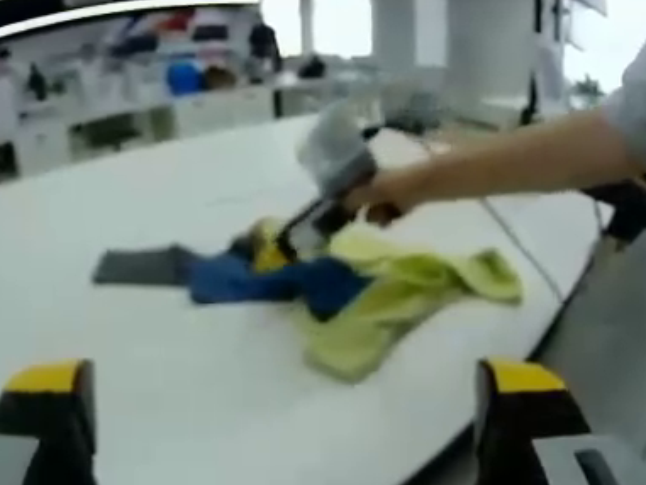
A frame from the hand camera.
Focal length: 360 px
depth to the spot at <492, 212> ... 0.66 m
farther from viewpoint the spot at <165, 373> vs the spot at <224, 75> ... the spot at <224, 75>
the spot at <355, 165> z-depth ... 0.35 m
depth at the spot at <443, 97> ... 3.60 m
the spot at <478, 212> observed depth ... 0.66 m
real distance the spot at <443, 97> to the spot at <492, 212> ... 3.46 m
